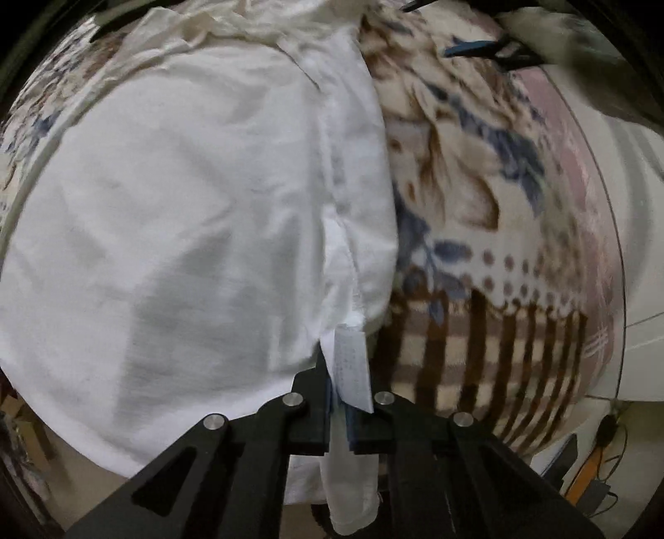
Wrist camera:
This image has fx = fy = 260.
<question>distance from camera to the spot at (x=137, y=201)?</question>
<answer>11.3 centimeters</answer>
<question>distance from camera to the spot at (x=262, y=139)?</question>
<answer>13.5 centimeters</answer>
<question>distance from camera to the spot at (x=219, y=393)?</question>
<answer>11.0 centimeters</answer>
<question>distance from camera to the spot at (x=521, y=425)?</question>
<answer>13.3 centimeters</answer>
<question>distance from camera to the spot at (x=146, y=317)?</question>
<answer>10.6 centimeters</answer>
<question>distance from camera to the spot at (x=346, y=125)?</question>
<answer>13.3 centimeters</answer>
